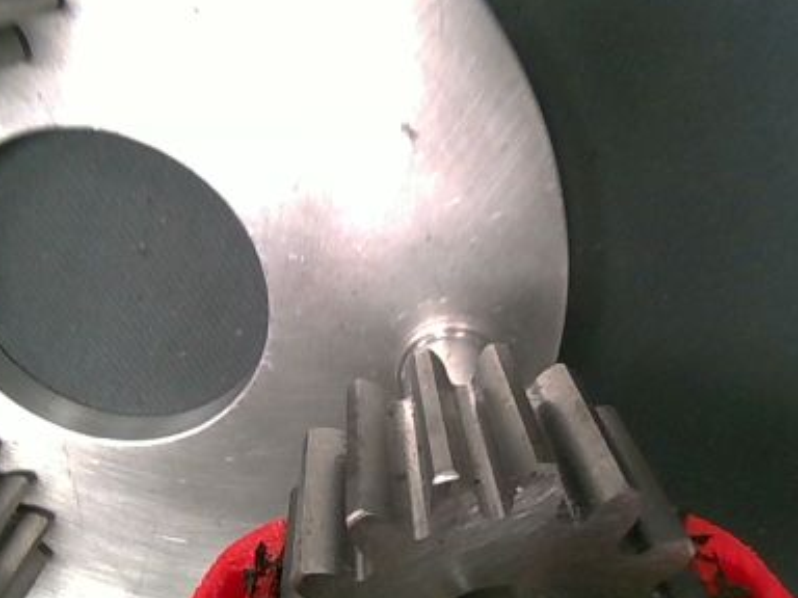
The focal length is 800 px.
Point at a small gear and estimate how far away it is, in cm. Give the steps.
Pixel: (487, 582)
Opposite edges: (288, 555), (692, 577)
Apparent span = sqrt((692 - 288)^2 + (577 - 555)^2) = 405 px
Physical span ≈ 4.0 cm
Depth = focal length * physical span / apparent span = 800 * 4.0 / 405 = 7.9 cm
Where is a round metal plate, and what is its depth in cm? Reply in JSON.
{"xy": [269, 25], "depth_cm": 10.3}
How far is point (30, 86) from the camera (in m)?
0.107
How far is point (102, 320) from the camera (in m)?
0.130
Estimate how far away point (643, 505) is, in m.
0.077
